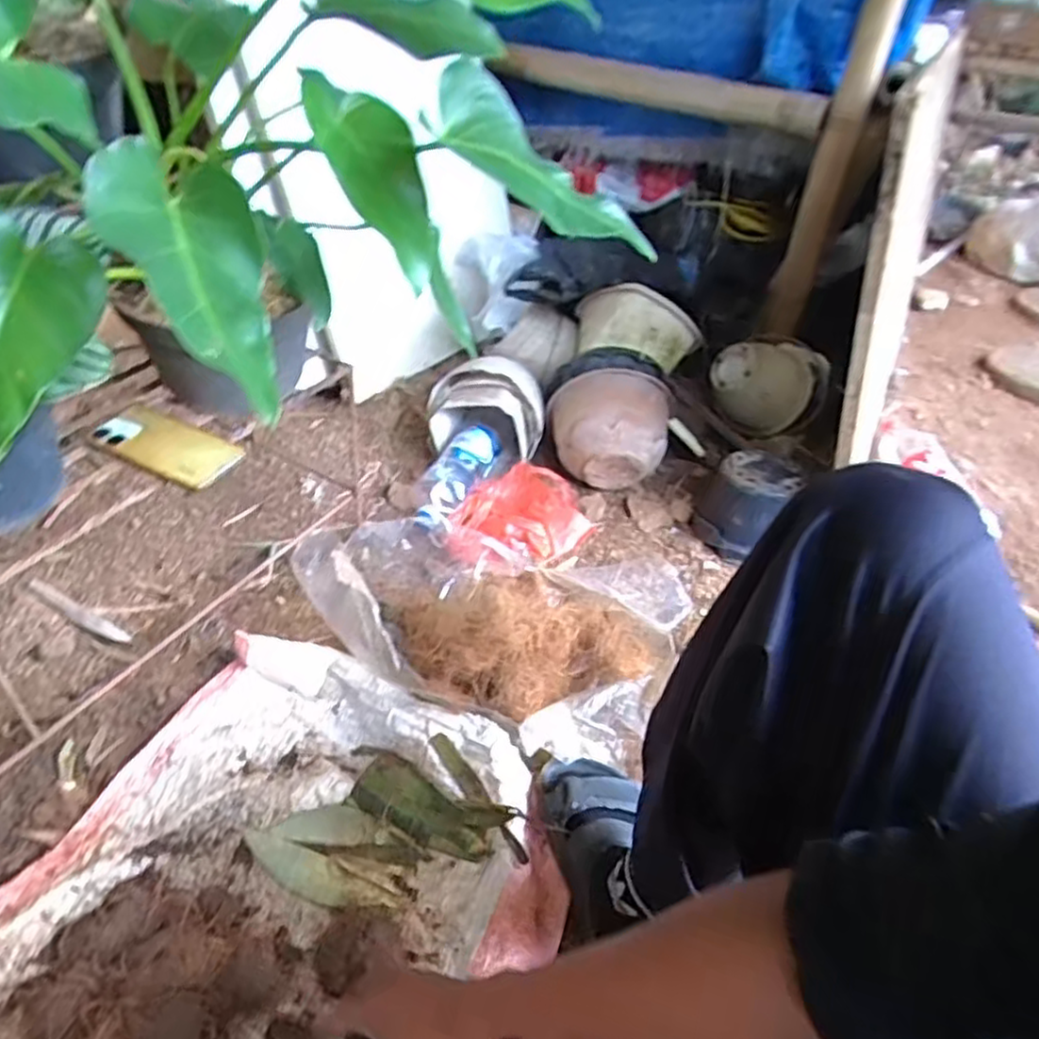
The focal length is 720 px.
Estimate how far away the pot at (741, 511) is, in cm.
111.5
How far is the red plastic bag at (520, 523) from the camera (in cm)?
111.2
